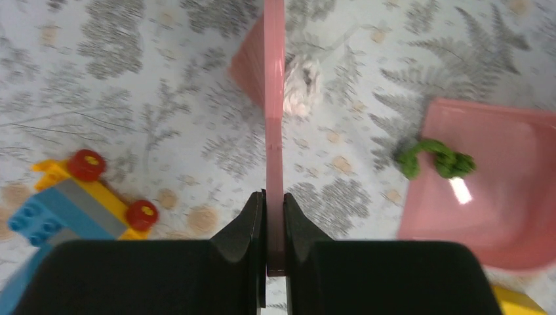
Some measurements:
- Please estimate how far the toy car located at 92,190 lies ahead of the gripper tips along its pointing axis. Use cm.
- approximately 5.3 cm
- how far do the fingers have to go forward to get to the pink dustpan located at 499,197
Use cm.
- approximately 6.0 cm
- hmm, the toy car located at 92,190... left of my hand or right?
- left
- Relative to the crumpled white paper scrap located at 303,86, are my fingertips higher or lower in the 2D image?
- lower
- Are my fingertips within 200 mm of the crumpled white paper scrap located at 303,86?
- yes
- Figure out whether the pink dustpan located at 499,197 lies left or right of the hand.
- right
